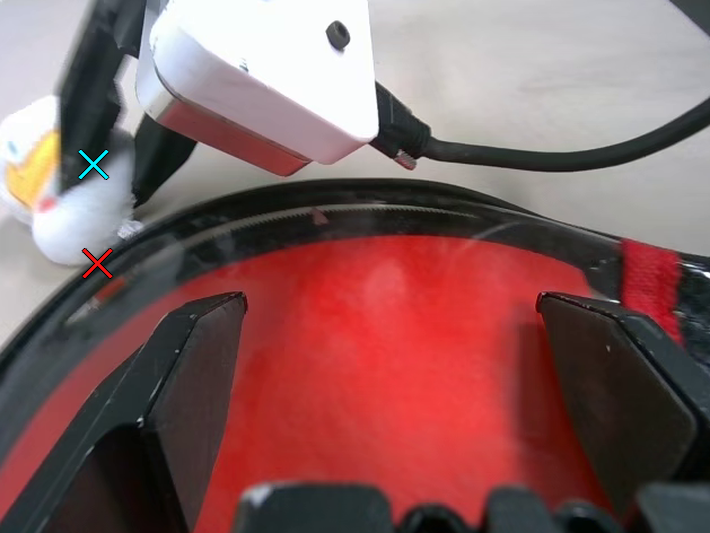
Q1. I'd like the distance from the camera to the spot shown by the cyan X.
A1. Approximately 16.0 cm.

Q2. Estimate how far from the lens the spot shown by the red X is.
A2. Approximately 13.9 cm.

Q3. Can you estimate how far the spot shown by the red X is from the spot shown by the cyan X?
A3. Approximately 4.3 cm.

